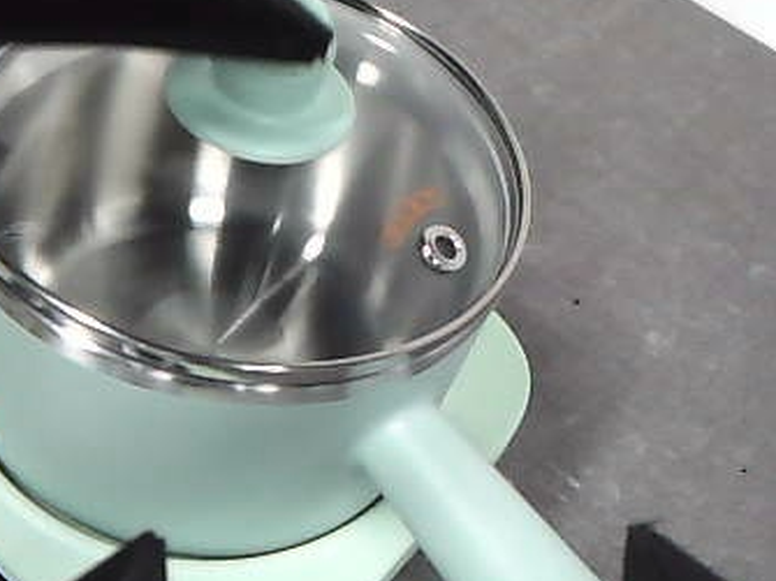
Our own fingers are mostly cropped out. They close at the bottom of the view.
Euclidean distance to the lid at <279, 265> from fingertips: 0.154 metres
